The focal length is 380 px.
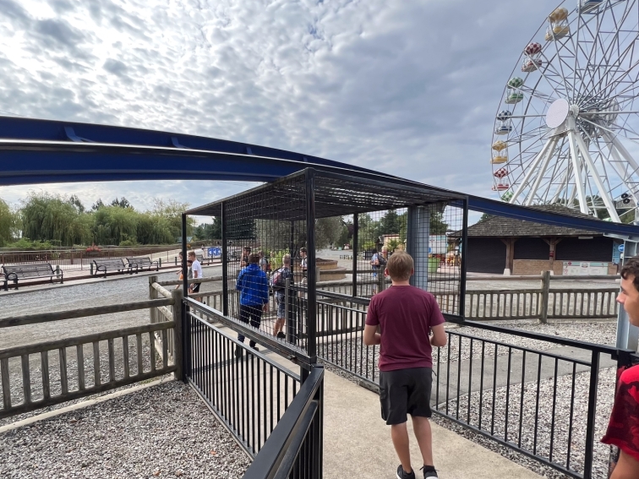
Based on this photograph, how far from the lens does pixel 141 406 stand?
12.5 feet

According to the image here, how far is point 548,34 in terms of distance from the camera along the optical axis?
26395mm

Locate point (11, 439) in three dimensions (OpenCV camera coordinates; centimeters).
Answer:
(-276, 179, 303)

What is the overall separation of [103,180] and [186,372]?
3243 millimetres

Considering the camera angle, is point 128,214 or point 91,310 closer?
point 91,310

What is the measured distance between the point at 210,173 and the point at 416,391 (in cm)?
205

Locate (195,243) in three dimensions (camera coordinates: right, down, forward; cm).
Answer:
(-399, 15, 1190)

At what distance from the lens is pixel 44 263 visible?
18495 mm

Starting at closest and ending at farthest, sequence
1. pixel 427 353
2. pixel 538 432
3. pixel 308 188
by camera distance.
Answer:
1. pixel 308 188
2. pixel 427 353
3. pixel 538 432

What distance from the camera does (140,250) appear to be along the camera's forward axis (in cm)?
3603

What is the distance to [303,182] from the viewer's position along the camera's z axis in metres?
2.41

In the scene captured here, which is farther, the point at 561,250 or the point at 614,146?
the point at 614,146

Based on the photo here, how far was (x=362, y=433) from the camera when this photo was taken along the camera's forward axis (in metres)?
3.30

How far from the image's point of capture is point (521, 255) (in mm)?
22965

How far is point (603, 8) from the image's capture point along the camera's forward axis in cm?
2401

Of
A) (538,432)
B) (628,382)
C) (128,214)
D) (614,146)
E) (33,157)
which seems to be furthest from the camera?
(128,214)

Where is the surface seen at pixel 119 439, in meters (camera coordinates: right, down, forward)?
(-1.80, 1.80, 3.14)

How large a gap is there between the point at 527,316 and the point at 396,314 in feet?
28.1

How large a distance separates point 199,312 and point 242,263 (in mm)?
797

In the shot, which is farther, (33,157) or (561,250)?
(561,250)

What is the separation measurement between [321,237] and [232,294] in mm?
2864

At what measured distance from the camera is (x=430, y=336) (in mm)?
2823

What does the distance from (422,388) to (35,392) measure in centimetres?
452
